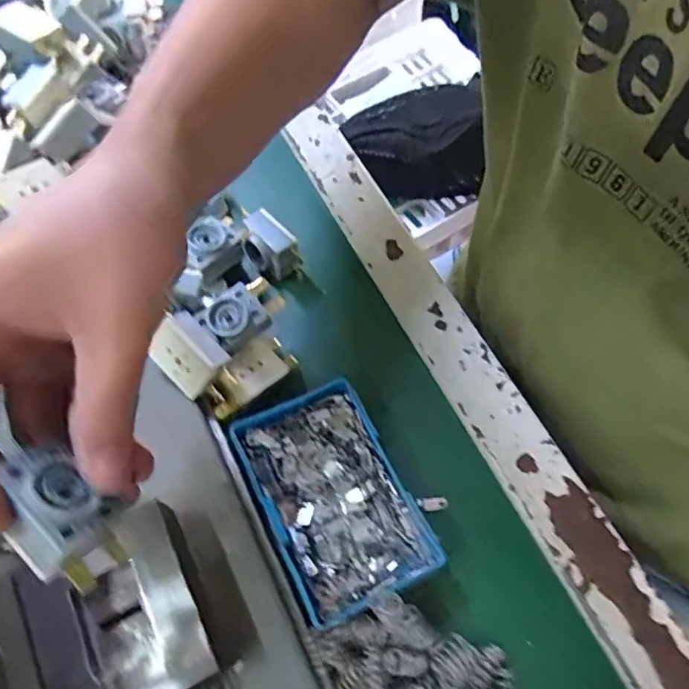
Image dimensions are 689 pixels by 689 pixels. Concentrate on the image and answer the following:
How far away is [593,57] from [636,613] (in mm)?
260

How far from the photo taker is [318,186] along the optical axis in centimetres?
42.7

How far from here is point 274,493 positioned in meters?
0.31

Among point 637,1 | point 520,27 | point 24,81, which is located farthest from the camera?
point 24,81

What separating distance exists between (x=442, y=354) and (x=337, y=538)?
127 mm

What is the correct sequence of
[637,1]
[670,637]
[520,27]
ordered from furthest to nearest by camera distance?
[520,27] > [670,637] > [637,1]

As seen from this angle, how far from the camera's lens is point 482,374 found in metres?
0.35

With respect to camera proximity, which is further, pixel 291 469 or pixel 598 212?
pixel 291 469

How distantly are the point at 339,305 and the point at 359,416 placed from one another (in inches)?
3.77

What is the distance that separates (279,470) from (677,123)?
245 mm

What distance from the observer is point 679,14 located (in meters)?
0.21

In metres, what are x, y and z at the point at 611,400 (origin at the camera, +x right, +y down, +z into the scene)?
(0.152, 0.032, 0.319)

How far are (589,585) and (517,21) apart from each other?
28.7cm

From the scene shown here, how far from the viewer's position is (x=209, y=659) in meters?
0.23

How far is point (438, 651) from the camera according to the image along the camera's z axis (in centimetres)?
26.0

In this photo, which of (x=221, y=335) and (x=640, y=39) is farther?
(x=221, y=335)

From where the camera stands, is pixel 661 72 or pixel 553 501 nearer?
pixel 661 72

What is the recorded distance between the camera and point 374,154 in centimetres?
64.9

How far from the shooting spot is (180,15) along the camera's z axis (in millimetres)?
273

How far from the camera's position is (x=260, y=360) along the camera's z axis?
1.117 feet

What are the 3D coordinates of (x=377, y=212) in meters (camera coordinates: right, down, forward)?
(0.024, -0.091, 0.410)

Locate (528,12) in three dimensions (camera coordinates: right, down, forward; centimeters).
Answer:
(8.9, -15.9, 28.6)

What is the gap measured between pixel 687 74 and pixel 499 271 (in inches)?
6.80
